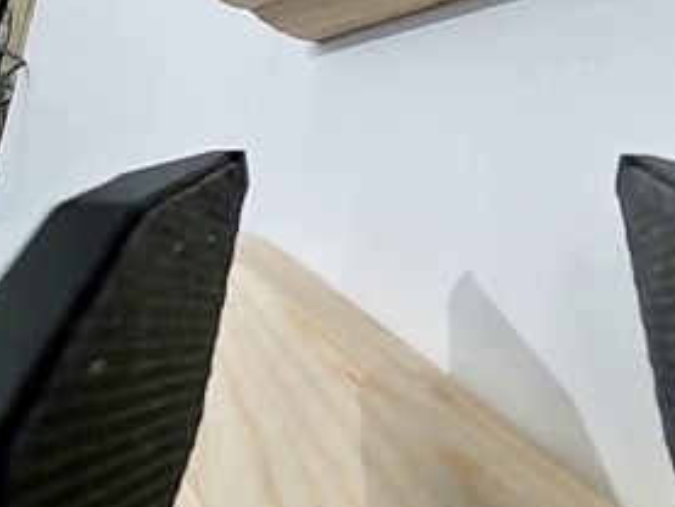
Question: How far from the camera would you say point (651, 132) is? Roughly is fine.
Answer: 96 millimeters

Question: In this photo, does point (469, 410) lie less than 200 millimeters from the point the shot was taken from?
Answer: yep

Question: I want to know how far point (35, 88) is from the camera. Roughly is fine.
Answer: 426 millimeters

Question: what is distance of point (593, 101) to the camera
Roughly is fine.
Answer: 105 millimeters

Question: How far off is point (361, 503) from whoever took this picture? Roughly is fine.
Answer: 114 millimeters

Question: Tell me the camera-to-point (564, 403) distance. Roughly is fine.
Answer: 107 millimeters

